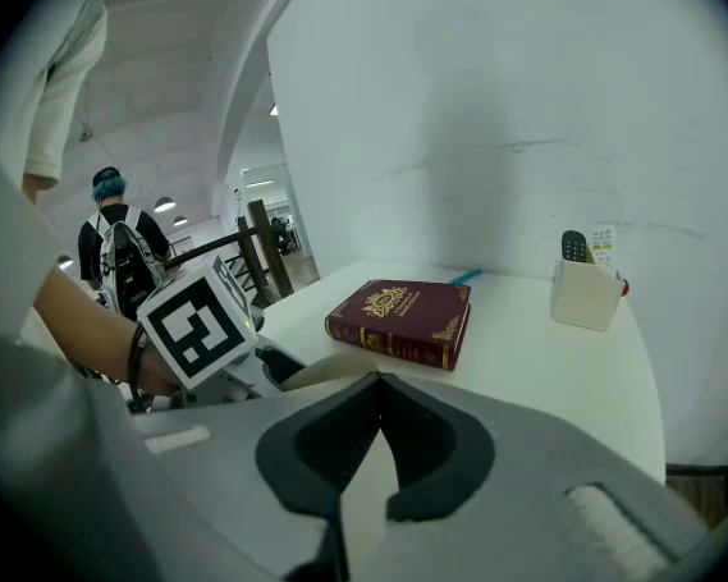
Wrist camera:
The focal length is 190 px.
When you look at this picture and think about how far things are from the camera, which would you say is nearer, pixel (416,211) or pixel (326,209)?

pixel (416,211)

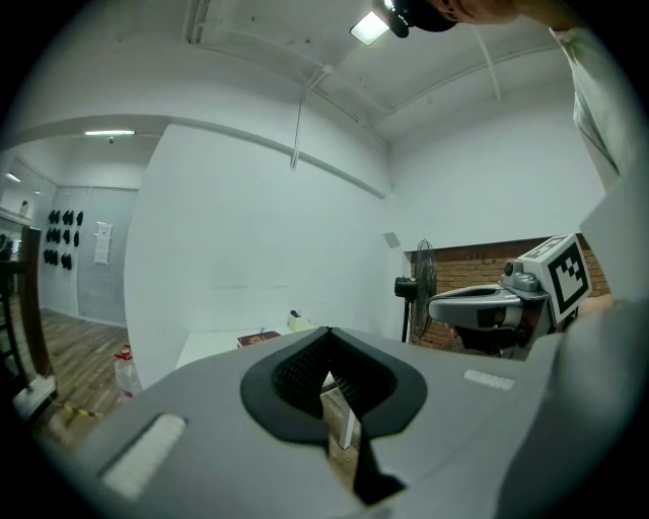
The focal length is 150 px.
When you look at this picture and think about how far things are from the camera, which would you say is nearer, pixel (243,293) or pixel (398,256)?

pixel (243,293)

